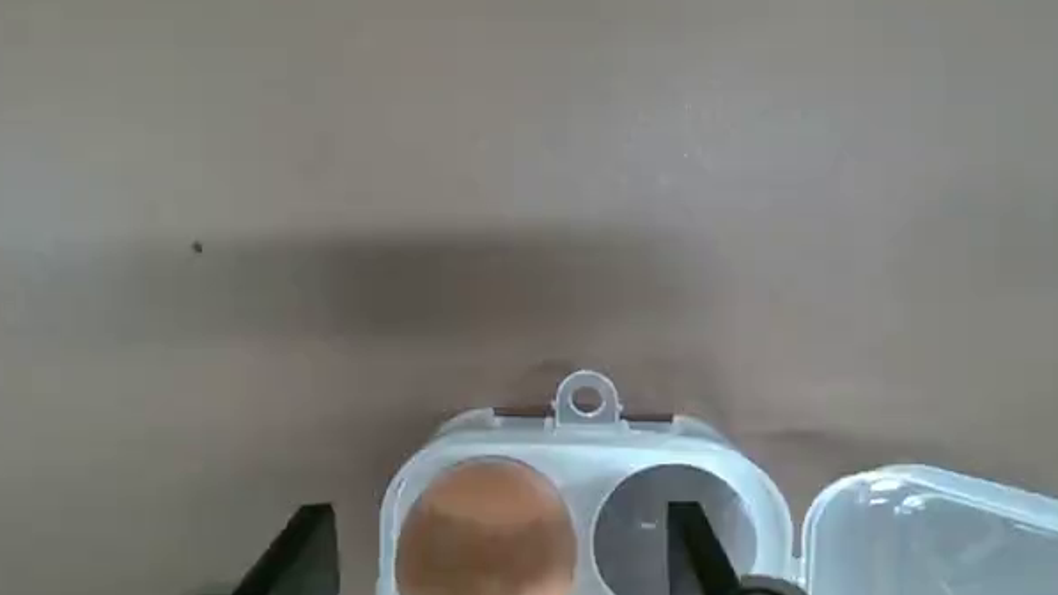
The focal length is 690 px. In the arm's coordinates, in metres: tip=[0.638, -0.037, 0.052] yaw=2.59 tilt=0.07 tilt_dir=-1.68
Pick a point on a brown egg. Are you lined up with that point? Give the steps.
Brown egg: at (491, 533)
Spot straight below the gripper: (507, 513)
Gap right in the picture ≈ -0.004 m
Gap up in the picture ≈ -0.003 m
Picture right, in the arm's axes = (cos(yaw), sin(yaw)) = (cos(2.59), sin(2.59)) = (-0.852, 0.524)
Picture up, in the arm's axes = (-sin(yaw), cos(yaw)) = (-0.524, -0.852)
Move = gap right × picture right + gap up × picture up = -0.004 × (-0.852, 0.524) + (-0.003) × (-0.524, -0.852) = (0.005, 0.000) m
Target = tip + move = (0.638, -0.037) + (0.005, 0.000) = (0.643, -0.037) m
Distance to move = √(0.005² + 0.000²) = 0.005 m
Lined up (within 0.02 m)? 0.005 < 0.02, so yes
